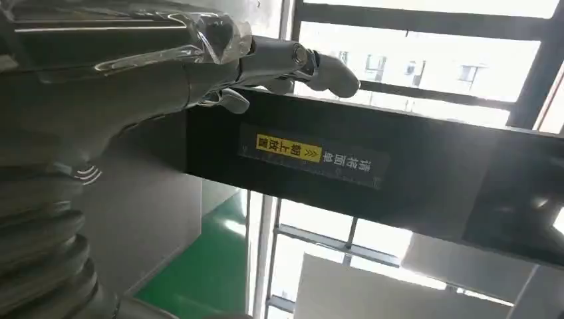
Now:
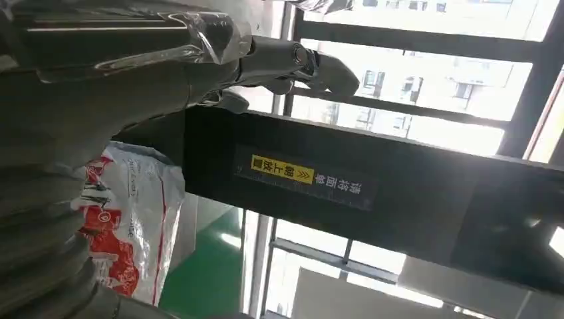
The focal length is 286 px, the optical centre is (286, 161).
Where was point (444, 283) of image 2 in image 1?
[448, 265]
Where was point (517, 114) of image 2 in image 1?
[523, 95]
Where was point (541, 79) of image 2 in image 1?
[549, 58]
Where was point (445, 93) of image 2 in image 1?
[448, 76]
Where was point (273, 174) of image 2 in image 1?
[279, 153]
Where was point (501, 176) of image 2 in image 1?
[516, 148]
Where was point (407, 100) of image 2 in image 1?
[410, 84]
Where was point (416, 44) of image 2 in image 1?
[419, 24]
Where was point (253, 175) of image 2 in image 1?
[259, 155]
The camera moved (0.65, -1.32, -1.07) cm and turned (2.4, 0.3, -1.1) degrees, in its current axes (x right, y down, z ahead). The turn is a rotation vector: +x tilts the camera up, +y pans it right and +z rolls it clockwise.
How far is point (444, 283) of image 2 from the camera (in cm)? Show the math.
In image 1: (448, 265)
Lens distortion: small
Corrected for the turn = (448, 265) rotated by (-2.4, -0.3, 1.1) degrees = (447, 282)
Parallax in x = 447 − 444 = 3 px, too small to triangulate
Estimated depth ≈ 194.0 cm
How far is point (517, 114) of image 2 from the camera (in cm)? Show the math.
In image 1: (523, 95)
Lens distortion: small
Corrected for the turn = (523, 95) rotated by (-2.4, -0.3, 1.1) degrees = (520, 112)
Parallax in x = 520 − 517 = 3 px, too small to triangulate
Estimated depth ≈ 183.2 cm
